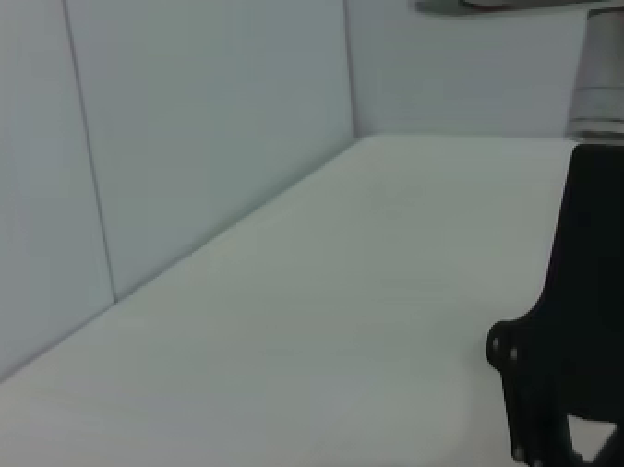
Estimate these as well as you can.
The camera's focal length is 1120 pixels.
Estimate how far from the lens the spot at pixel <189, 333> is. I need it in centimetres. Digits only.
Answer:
68.1
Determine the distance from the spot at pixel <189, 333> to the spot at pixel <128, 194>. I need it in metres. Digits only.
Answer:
0.109
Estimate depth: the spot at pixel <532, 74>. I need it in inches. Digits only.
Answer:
37.8
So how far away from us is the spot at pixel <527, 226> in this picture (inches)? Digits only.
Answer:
31.4
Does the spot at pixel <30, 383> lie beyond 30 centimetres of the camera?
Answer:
yes
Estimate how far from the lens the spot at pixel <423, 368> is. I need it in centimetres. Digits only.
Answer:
61.5
